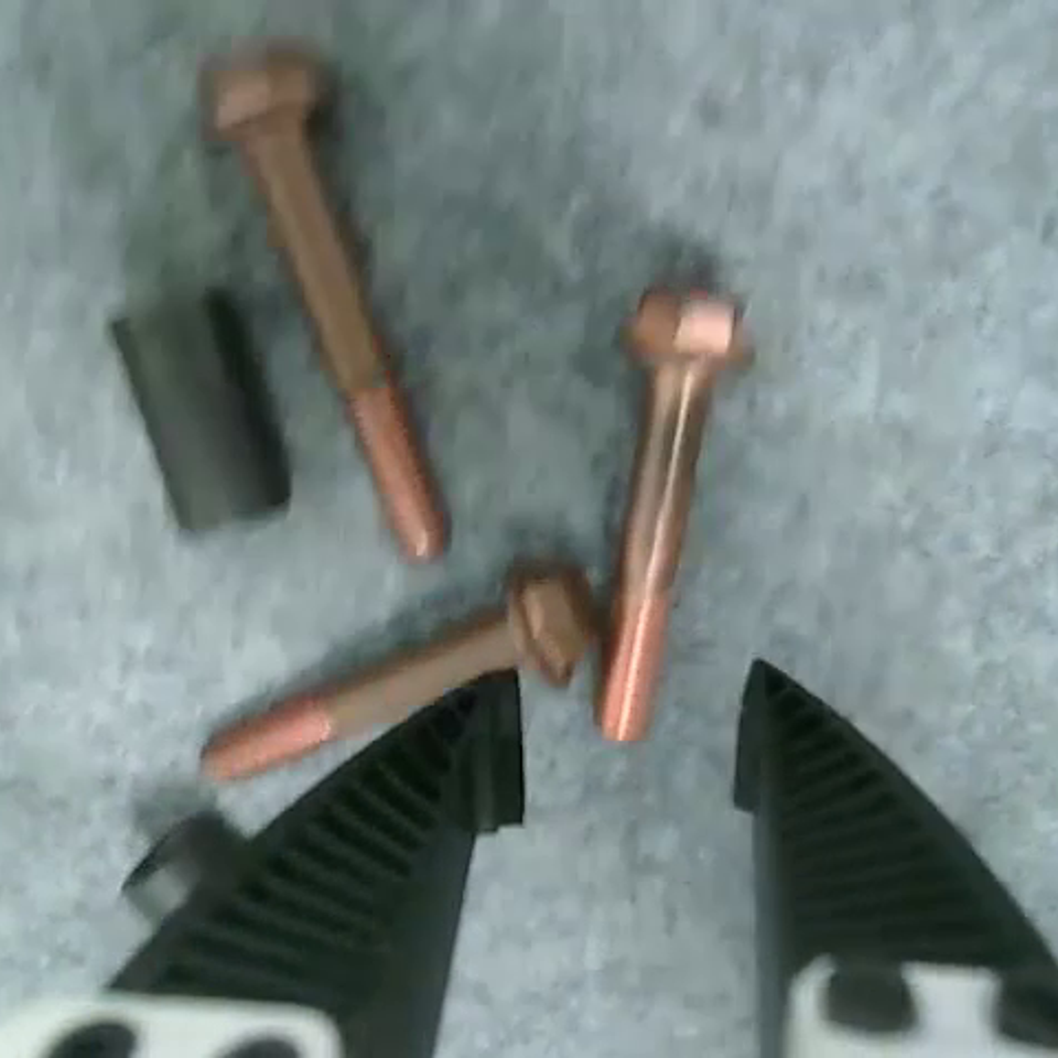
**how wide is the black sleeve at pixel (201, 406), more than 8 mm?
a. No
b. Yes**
b.

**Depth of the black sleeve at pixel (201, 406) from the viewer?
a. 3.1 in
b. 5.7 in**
b.

